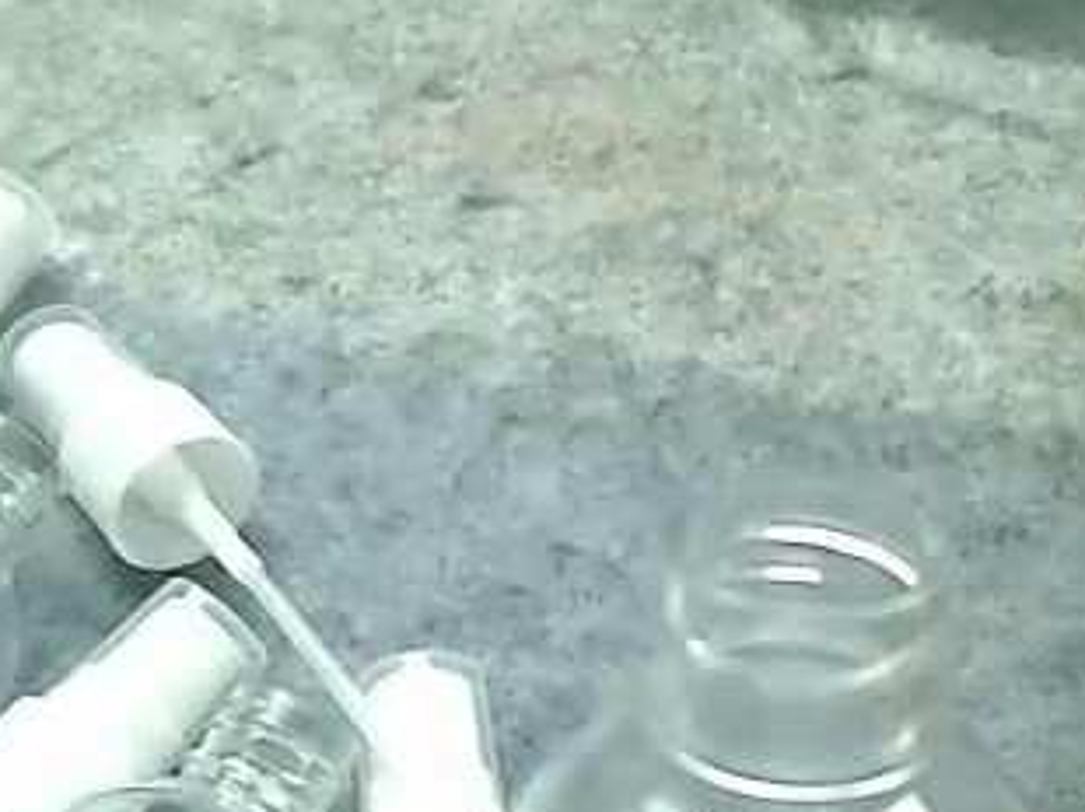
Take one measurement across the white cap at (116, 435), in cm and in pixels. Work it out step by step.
Actual span ≈ 2.0 cm
Opposite edges: (66, 486), (170, 382)
Apparent span = sqrt((170 - 66)^2 + (486 - 382)^2) = 147 px
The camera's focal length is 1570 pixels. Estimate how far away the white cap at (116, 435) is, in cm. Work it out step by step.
Depth = focal length * actual span / apparent span = 1570 * 2.0 / 147 = 21.4 cm
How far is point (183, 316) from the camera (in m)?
0.254
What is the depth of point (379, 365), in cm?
24.9
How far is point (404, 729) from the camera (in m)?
0.200
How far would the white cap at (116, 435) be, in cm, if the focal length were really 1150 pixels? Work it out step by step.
Depth = focal length * actual span / apparent span = 1150 * 2.0 / 147 = 15.6 cm
